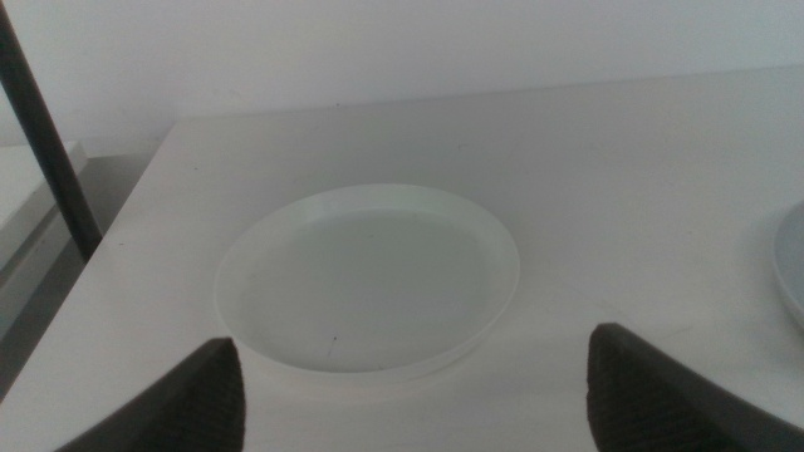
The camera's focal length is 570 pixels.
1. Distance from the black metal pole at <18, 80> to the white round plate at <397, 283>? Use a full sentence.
Measured point to point, the white round plate at <397, 283> and the black metal pole at <18, 80> are 273 millimetres apart.
